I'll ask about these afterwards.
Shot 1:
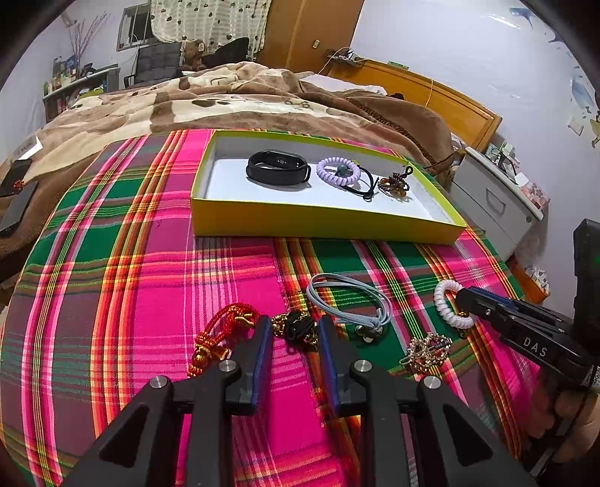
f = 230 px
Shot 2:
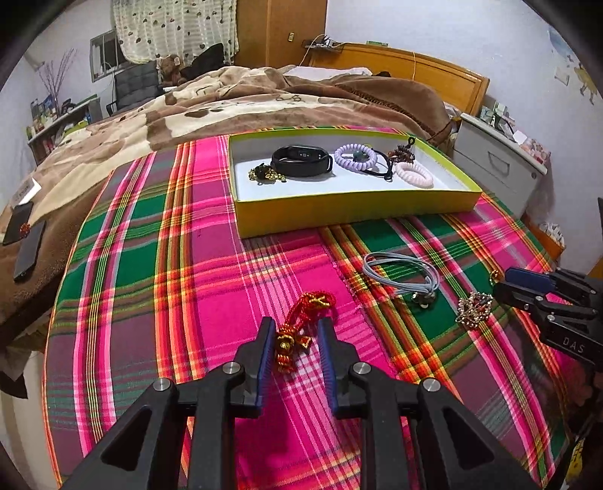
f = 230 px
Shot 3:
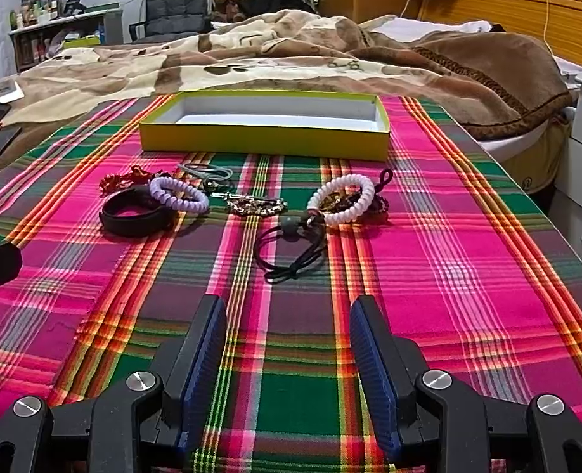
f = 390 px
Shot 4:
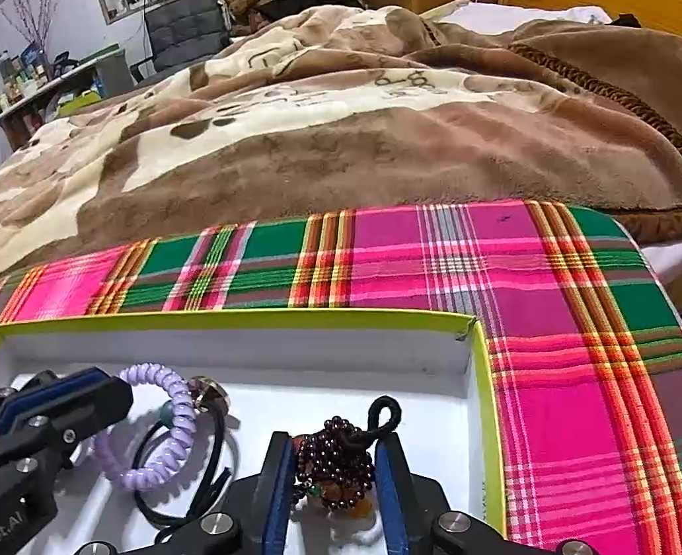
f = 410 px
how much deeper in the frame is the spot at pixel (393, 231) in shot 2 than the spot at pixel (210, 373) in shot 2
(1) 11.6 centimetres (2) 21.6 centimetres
1
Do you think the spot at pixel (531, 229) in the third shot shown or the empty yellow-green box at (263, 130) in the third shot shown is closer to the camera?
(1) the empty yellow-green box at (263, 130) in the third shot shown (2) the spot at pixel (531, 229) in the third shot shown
2
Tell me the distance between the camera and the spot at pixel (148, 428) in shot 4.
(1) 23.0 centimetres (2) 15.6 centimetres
2
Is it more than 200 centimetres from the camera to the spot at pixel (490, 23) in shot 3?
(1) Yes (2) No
2
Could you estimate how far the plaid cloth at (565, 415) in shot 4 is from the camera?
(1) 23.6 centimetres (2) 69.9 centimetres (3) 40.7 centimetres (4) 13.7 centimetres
4
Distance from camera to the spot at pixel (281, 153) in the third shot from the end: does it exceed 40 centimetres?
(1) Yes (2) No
2
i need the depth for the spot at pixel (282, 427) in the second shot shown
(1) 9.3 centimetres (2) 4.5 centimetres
1
